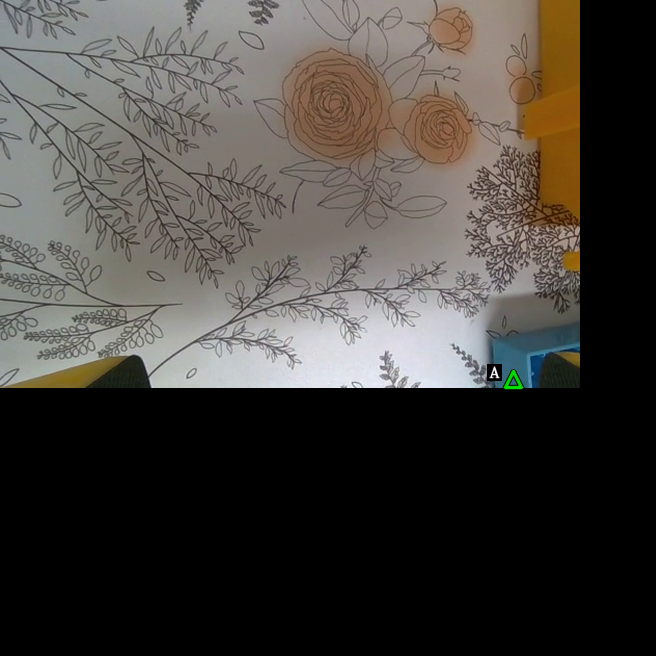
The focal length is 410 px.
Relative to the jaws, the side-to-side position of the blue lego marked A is 6.3 centimetres to the right.
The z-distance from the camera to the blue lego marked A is 14.6 centimetres.
